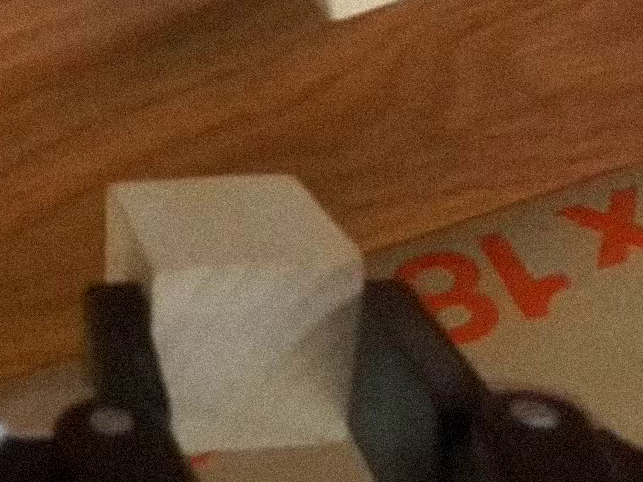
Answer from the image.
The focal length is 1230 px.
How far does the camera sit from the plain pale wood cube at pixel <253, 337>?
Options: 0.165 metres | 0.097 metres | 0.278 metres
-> 0.165 metres
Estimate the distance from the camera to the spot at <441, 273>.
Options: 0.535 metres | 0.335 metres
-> 0.335 metres
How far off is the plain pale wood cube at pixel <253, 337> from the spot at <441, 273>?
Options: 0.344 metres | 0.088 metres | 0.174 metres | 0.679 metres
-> 0.174 metres
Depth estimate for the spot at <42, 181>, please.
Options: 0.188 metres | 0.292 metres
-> 0.292 metres
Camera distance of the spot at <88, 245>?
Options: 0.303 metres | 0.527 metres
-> 0.303 metres
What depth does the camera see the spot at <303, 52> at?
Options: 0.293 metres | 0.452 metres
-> 0.293 metres
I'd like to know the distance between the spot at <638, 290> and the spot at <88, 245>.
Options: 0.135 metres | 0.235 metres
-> 0.135 metres
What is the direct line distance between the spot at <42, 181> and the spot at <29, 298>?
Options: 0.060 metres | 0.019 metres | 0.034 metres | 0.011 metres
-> 0.034 metres
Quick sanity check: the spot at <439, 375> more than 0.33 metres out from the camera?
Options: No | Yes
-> No
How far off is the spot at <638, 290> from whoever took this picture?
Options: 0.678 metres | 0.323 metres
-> 0.323 metres
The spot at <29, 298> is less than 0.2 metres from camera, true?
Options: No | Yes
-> No
